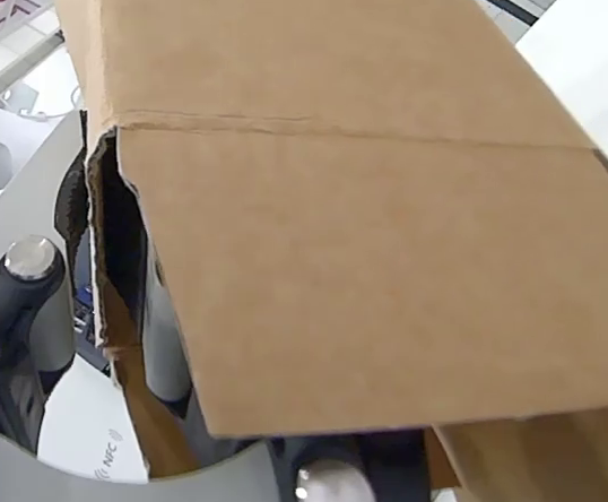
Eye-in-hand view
The photo places the carton at pixel (347, 182) at a depth of 89 mm.
Comparing how far the spot at (218, 161) and the spot at (344, 31) are from the camera, the farther is the spot at (344, 31).
The camera sees the spot at (310, 122) at a depth of 92 mm.
